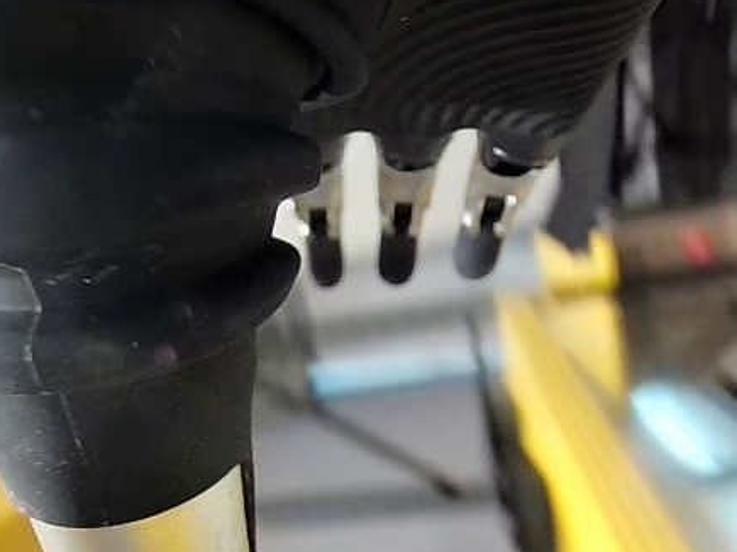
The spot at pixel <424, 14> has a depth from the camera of 7.4 cm.
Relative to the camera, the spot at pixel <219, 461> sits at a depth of 7.7 cm.
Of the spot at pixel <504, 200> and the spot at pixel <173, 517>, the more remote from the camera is the spot at pixel <504, 200>.
